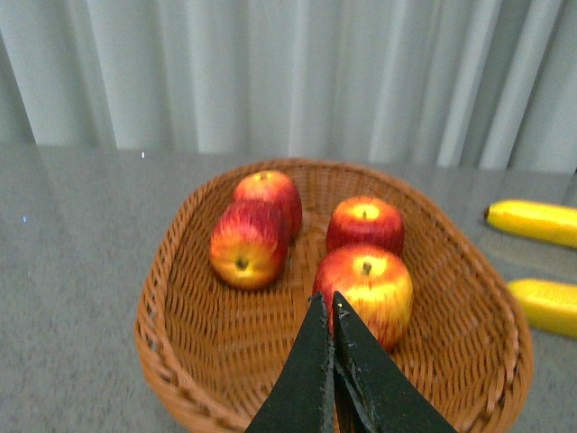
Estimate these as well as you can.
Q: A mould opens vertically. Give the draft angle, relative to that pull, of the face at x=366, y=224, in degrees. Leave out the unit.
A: 74
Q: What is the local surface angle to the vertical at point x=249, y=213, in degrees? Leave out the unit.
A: 78
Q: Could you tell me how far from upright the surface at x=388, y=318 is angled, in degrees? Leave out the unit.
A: 19
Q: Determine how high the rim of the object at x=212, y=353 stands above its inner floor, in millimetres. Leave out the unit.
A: 58
